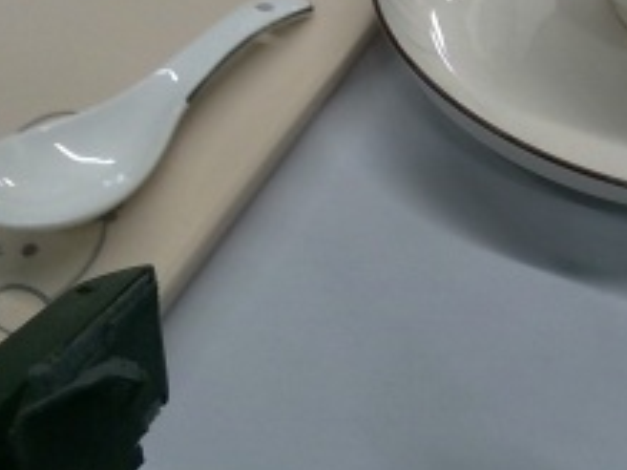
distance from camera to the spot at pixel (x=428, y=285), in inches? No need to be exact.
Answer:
7
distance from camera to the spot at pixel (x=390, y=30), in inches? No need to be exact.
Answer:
7
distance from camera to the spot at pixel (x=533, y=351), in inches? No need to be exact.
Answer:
6
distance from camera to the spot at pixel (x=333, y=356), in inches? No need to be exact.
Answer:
6
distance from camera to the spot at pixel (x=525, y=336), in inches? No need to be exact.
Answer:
6
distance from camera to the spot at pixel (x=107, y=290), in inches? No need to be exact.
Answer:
3
